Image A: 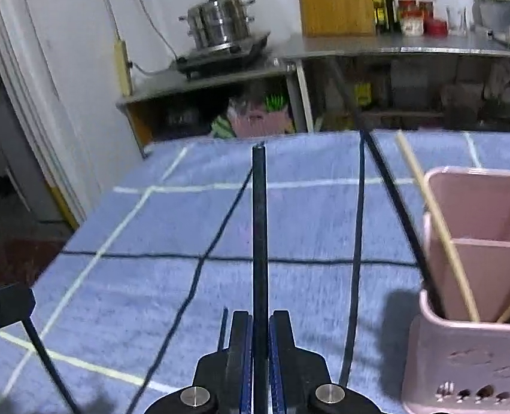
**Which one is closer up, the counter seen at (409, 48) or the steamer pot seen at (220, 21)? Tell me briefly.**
the counter

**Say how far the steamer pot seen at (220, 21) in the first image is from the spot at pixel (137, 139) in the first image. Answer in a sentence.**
They're about 0.61 metres apart.

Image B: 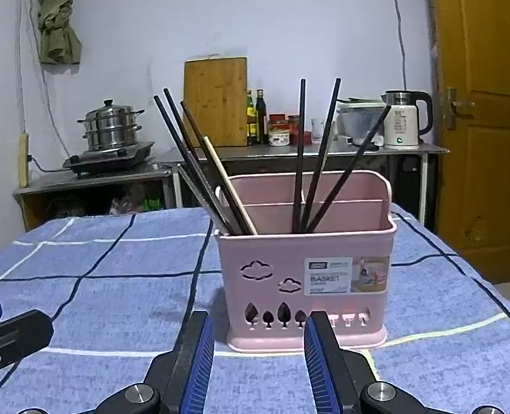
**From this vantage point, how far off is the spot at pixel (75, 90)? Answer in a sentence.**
It's about 1.72 metres away.

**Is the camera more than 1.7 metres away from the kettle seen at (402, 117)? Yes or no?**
No.

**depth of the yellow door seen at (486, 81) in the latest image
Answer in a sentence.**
The yellow door seen at (486, 81) in the latest image sits about 1.36 metres away.

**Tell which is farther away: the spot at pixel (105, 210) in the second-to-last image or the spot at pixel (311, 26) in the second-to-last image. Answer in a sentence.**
The spot at pixel (311, 26) in the second-to-last image is deeper.

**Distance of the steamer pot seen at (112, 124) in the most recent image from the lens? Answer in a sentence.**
It's roughly 1.47 metres from the lens.

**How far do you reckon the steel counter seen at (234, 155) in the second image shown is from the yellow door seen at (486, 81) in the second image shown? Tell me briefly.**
About 1.19 metres.

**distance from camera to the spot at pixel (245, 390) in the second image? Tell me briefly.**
Estimated at 0.26 metres.

